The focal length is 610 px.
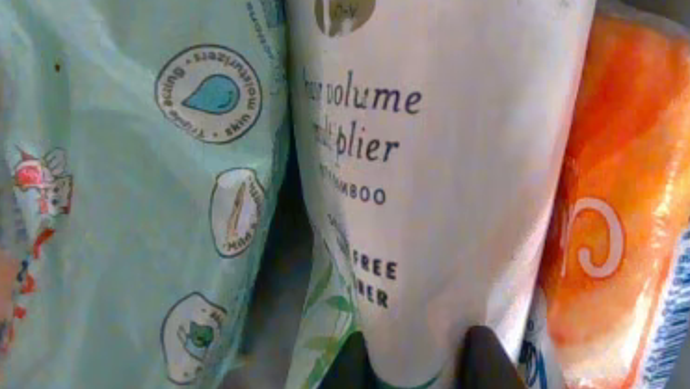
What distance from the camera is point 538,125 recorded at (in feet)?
0.265

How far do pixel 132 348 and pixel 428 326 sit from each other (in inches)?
2.32

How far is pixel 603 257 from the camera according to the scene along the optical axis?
0.090 metres

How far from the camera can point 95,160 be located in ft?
0.357

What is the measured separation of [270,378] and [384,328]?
84 millimetres

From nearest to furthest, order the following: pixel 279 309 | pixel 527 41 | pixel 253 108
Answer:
pixel 527 41
pixel 253 108
pixel 279 309

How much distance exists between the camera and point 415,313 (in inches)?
3.32

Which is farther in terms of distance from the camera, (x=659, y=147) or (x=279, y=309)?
(x=279, y=309)

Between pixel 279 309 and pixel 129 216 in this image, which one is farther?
pixel 279 309

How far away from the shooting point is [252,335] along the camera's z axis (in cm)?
15.8

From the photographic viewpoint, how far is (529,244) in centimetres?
8.7

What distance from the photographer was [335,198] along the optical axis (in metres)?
0.089

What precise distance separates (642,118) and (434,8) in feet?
0.116

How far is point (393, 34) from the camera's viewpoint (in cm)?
7.9

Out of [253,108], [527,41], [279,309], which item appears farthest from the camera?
[279,309]

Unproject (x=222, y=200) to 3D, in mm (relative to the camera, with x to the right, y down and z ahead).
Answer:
(-21, 1, 108)

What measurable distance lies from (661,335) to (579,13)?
0.053 m

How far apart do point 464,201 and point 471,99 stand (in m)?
0.014

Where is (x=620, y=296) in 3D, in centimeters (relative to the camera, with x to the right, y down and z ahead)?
(4.3, 1.6, 9.1)

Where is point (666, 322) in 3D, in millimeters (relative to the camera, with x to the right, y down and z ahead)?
(51, 21, 92)

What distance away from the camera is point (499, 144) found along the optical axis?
3.16 inches
